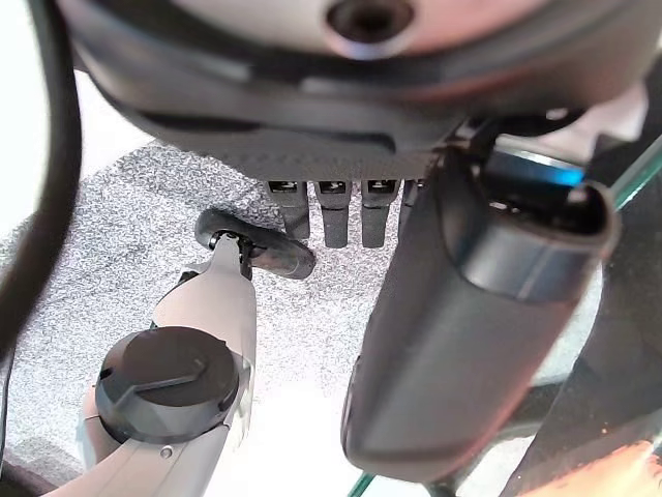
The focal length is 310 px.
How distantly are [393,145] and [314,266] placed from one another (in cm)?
52.1

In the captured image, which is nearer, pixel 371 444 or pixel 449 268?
pixel 449 268

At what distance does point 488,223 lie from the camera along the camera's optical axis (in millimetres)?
40

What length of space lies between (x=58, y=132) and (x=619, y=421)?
0.241 meters

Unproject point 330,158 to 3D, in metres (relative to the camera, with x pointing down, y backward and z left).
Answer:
(-0.023, -0.072, 0.004)

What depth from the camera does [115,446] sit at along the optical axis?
0.192m

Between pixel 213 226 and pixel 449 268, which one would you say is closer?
pixel 449 268

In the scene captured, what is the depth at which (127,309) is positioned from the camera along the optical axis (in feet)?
1.982

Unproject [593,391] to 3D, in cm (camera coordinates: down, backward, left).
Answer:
(6.9, -16.6, -13.0)

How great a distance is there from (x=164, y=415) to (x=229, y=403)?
39 mm

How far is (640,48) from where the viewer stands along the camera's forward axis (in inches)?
1.61

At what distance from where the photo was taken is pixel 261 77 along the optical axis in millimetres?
49

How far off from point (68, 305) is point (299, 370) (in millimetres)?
463

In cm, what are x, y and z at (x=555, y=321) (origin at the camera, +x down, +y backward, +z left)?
(0.8, -4.2, -2.8)

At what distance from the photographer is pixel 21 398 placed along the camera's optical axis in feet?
2.278

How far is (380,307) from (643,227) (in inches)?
7.16

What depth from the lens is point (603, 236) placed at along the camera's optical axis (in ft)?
0.128

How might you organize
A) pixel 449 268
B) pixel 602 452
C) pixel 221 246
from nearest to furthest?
pixel 449 268 < pixel 602 452 < pixel 221 246

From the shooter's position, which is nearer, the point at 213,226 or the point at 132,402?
the point at 132,402

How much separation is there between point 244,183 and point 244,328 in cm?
28.8

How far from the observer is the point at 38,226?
0.075m

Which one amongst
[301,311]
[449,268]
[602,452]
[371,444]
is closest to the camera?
[449,268]

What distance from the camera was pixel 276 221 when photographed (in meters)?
0.545
